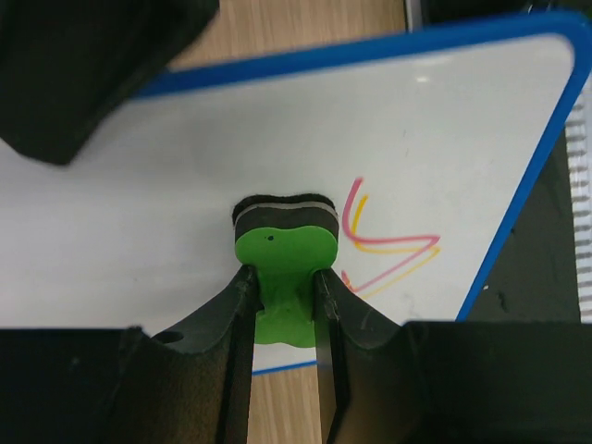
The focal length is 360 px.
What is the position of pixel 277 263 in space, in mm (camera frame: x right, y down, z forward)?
(-7, 14, 130)

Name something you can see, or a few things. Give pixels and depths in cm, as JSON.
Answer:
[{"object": "scribbles", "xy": [388, 245], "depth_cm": 16.4}, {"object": "green eraser", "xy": [282, 242], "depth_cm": 12.5}, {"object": "whiteboard", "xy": [445, 119], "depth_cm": 12.1}]

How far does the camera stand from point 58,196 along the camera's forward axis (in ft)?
0.411

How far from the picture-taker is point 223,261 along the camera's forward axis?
15.6 cm

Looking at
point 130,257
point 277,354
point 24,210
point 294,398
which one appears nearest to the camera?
point 24,210

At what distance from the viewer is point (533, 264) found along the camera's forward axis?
26.7 cm

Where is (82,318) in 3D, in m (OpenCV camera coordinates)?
(-0.106, 0.047, 0.178)

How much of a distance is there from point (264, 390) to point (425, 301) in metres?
0.143

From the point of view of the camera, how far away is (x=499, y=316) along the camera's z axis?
0.270m

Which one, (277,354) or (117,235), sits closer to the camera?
(117,235)

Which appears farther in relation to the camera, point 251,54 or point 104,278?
point 251,54

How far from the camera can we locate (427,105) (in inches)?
4.58

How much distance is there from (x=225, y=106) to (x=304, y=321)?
0.087 metres

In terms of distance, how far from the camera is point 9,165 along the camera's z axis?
0.114m

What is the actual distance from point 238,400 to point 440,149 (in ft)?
0.343

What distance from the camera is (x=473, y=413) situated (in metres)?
0.030

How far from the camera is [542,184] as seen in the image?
262 millimetres

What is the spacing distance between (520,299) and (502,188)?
0.164 metres
